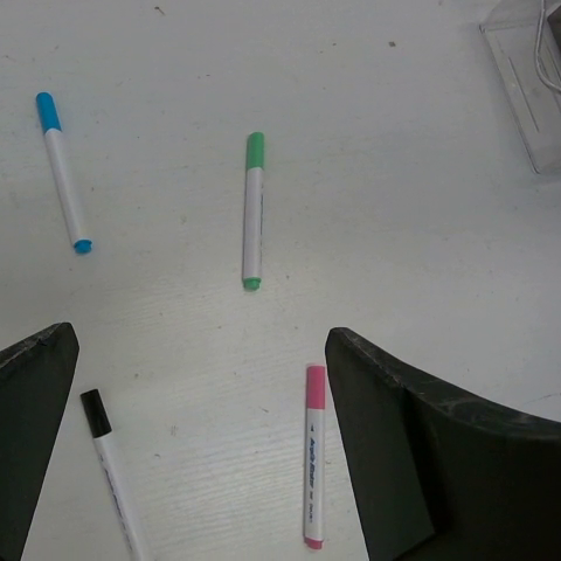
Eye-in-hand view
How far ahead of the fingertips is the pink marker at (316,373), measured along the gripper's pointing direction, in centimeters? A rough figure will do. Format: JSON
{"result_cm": 8}
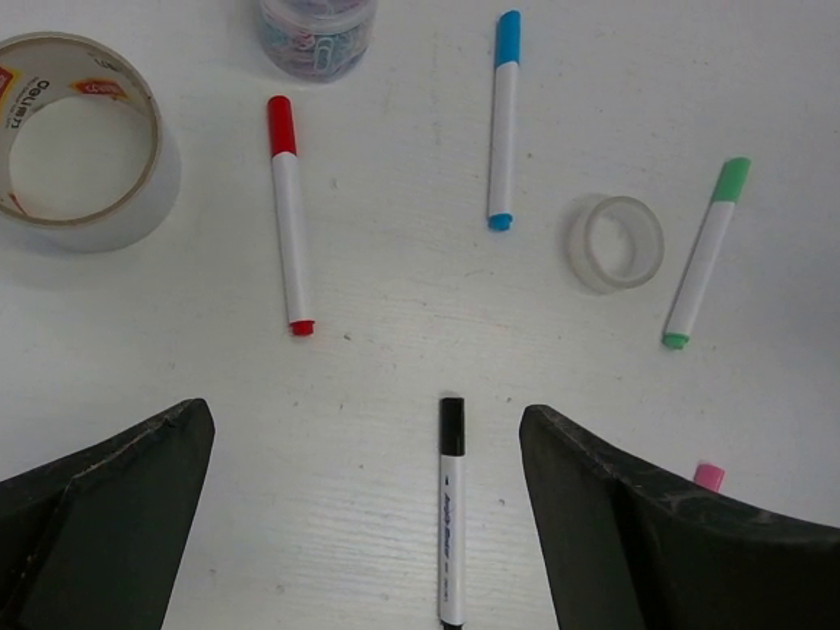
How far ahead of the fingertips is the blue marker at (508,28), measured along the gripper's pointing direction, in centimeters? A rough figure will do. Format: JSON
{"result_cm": 26}
